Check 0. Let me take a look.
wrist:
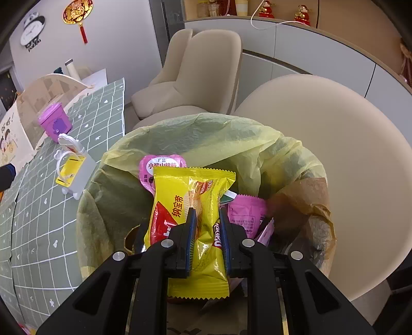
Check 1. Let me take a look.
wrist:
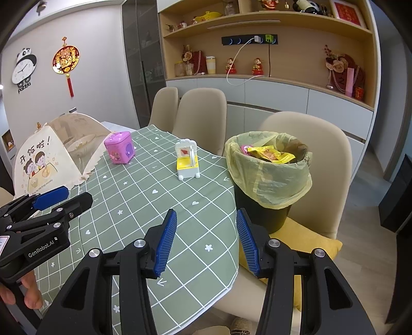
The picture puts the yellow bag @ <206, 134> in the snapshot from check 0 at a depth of 0.169 m.
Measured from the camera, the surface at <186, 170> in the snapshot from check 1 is 0.389 m away.
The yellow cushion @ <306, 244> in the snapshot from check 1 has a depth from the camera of 0.402 m.
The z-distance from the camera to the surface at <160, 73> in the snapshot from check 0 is 1.127 m.
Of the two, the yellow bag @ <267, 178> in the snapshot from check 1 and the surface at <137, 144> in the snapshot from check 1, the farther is the surface at <137, 144> in the snapshot from check 1.
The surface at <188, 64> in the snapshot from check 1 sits 1.229 m from the camera.
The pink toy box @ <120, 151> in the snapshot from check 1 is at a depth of 0.444 m.
